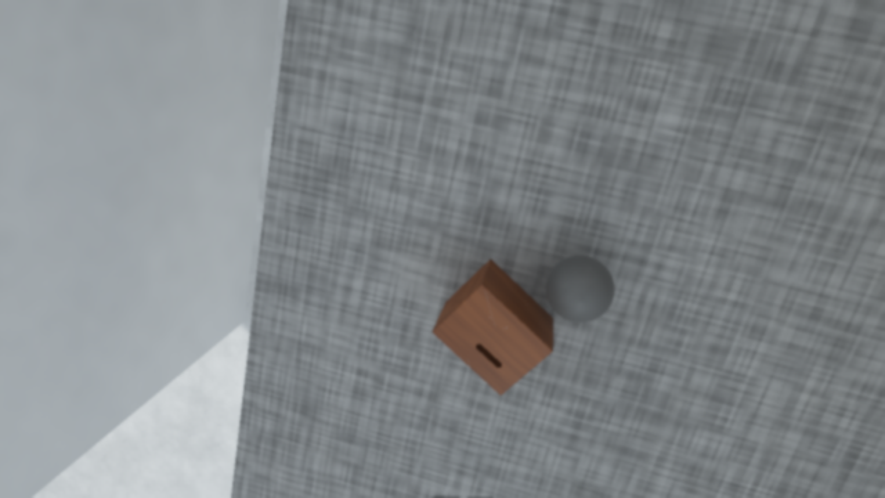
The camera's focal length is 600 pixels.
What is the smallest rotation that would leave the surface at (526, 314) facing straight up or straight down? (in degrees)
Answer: 89
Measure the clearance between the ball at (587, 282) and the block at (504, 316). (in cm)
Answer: 1.1
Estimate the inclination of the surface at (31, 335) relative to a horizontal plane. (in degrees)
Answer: 90
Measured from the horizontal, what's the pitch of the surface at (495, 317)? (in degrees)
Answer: 0
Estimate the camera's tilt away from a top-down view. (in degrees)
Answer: 20
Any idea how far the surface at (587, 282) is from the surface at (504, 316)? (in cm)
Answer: 5.4
